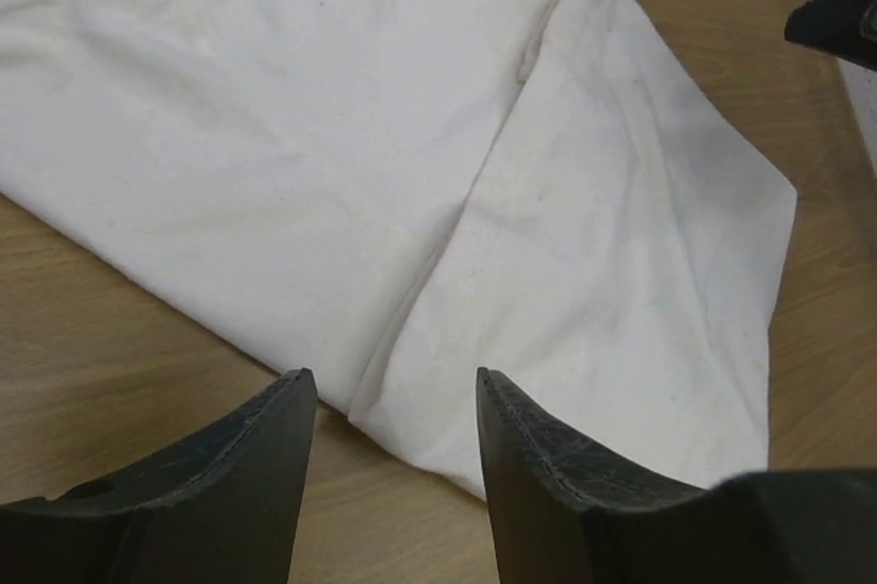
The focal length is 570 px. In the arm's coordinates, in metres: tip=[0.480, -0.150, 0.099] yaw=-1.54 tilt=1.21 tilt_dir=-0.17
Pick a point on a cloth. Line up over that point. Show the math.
Cloth: pixel (263, 135)
Spot straight below the gripper: (313, 407)
Gap right in the picture ≈ -0.027 m
Gap up in the picture ≈ 0.103 m
Picture right, in the arm's axes = (cos(yaw), sin(yaw)) = (cos(-1.54), sin(-1.54)) = (0.031, -1.000)
Picture up, in the arm's axes = (-sin(yaw), cos(yaw)) = (1.000, 0.031)
Move = gap right × picture right + gap up × picture up = -0.027 × (0.031, -1.000) + 0.103 × (1.000, 0.031) = (0.102, 0.030) m
Target = tip + move = (0.480, -0.150) + (0.102, 0.030) = (0.582, -0.120) m
Distance to move = √(0.102² + 0.030²) = 0.106 m
Already lined up (within 0.02 m)? 0.106 ≥ 0.02, so no
